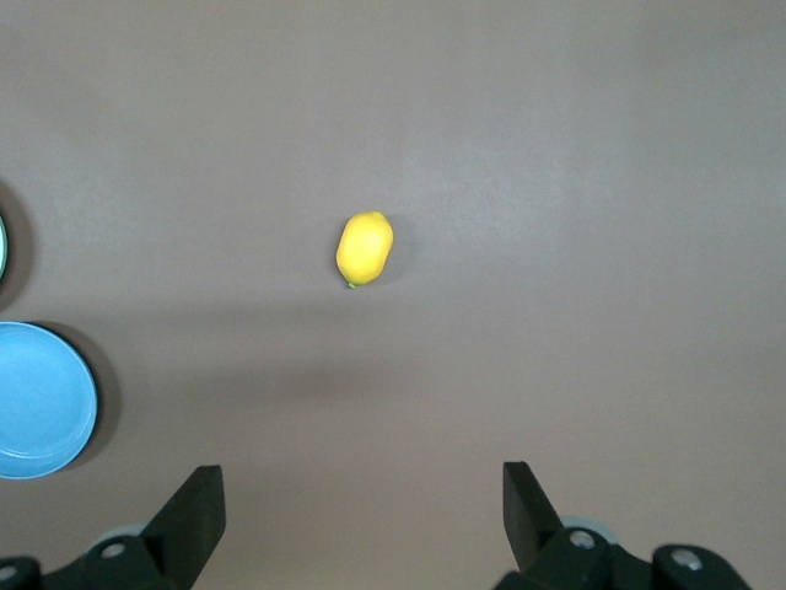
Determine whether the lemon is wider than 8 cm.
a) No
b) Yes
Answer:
a
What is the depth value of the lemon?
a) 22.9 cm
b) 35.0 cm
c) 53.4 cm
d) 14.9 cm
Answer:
c
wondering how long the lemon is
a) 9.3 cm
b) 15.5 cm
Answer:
a
